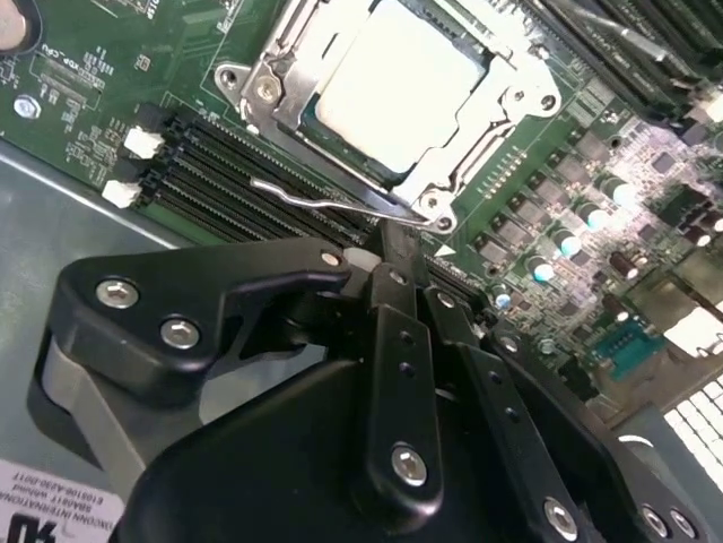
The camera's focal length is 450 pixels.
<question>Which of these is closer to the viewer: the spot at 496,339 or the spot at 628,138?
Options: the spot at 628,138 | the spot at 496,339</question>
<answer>the spot at 496,339</answer>
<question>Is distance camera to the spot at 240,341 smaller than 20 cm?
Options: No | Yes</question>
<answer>Yes</answer>
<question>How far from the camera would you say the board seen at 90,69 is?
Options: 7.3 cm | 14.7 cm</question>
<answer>14.7 cm</answer>
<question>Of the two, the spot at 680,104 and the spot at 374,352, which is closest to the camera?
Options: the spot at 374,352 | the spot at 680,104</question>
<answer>the spot at 374,352</answer>
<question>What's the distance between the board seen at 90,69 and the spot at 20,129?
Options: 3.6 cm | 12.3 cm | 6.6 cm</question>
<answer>3.6 cm</answer>
